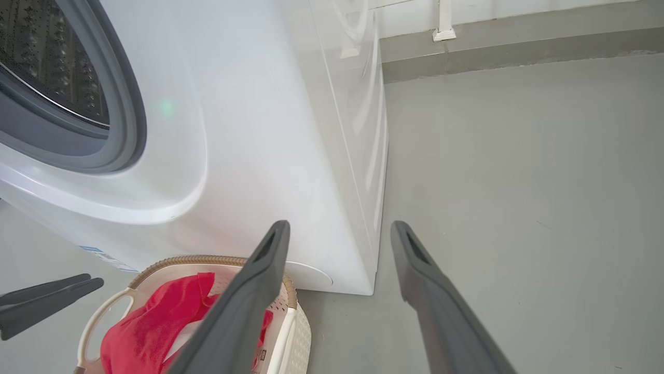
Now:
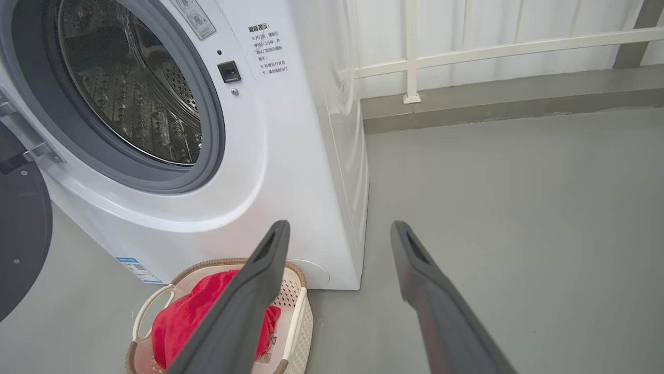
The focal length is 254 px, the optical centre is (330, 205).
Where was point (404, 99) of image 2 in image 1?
[435, 36]
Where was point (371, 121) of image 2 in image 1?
[391, 65]
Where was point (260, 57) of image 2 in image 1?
out of view
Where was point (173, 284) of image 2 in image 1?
[132, 288]
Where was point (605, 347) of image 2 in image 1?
out of view
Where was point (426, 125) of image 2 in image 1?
[461, 70]
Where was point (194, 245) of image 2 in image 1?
[152, 238]
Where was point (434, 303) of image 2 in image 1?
on the gripper
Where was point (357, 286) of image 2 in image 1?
[369, 290]
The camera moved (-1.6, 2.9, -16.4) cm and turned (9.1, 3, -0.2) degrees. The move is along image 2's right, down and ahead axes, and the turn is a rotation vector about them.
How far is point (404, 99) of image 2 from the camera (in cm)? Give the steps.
Same point in image 1: (435, 36)
Lens distortion: small
With the camera's turn undone = (435, 36) rotated by (-9.1, -3, 0.2) degrees = (412, 92)
Shift in x = 412 − 404 = 8 px, too small to triangulate
Estimated depth ≈ 120.8 cm
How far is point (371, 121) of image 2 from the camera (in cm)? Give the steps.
Same point in image 1: (391, 65)
Lens distortion: small
With the camera's turn undone = (391, 65) rotated by (-9.1, -3, 0.2) degrees = (374, 115)
Shift in y = 115 − 121 = -6 px, too small to triangulate
Estimated depth ≈ 116.5 cm
